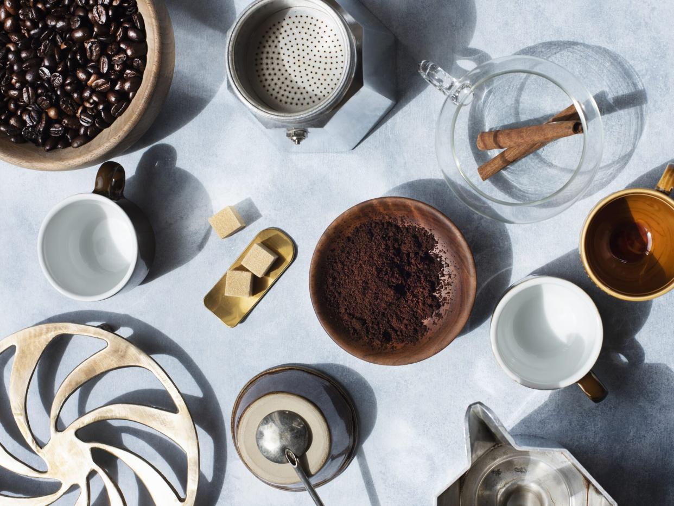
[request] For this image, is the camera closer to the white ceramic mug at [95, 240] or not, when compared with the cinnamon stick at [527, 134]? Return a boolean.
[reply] false
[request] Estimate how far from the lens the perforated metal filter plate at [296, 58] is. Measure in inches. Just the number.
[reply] 19.4
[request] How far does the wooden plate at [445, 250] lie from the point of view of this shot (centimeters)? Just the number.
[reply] 51.9
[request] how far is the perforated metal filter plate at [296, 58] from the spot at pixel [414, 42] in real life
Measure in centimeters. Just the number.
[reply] 8.5
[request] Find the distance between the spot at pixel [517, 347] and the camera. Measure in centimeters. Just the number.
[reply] 51.2
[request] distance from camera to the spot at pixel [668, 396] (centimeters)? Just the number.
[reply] 51.6
